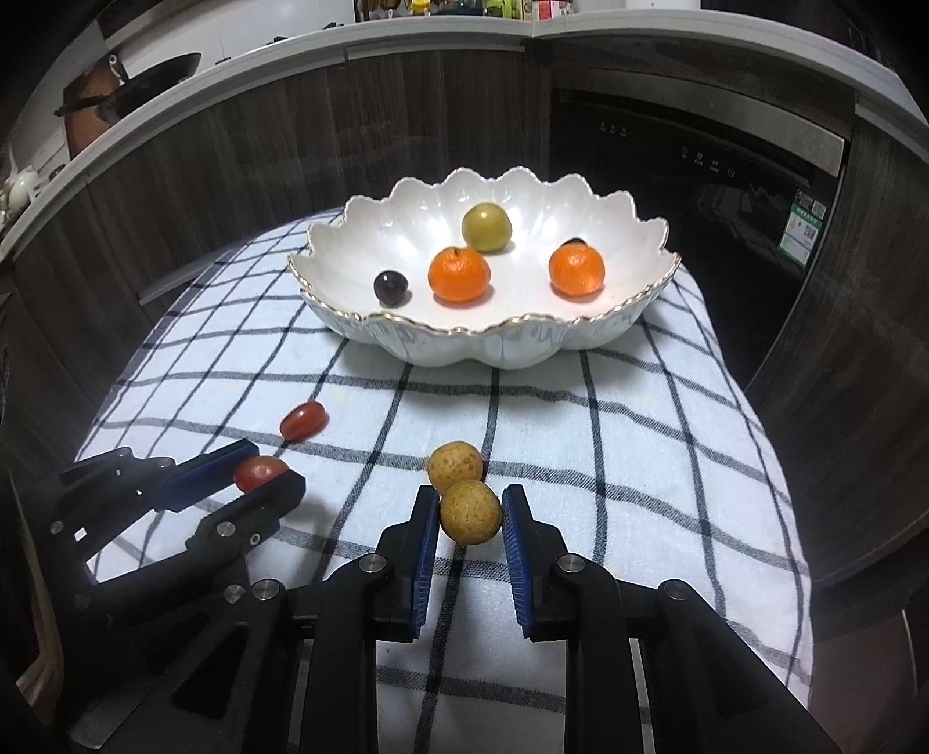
The tan round fruit near column 469, row 508 is the goal: which vertical direction on screen gets the white scalloped bowl near column 521, row 323 there?
[A] down
[B] up
Answer: [A] down
Look at the small orange fruit near column 459, row 273: is the built-in oven near column 682, row 176 to its left or its right in the photo?
[A] right
[B] left
Answer: [A] right
Is the built-in oven near column 682, row 176 supposed to come closer to the camera or go farther from the camera to get to the tan round fruit near column 469, row 508?
[A] farther
[B] closer
Answer: [B] closer
